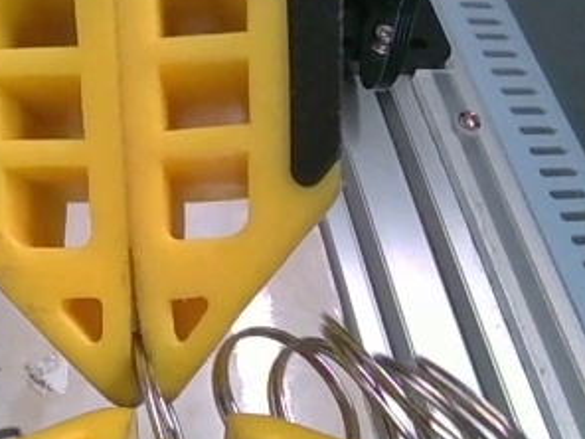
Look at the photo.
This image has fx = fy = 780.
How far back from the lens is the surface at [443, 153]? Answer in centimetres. Around 33.4 cm.
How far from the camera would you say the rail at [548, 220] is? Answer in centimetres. Looks like 33.1 cm.
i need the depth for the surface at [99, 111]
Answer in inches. Approximately 3.5 in.
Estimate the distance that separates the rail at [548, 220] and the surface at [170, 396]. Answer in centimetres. Close to 26.0 cm.
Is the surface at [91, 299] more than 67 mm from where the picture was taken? Yes.
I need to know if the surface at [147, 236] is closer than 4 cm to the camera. No.
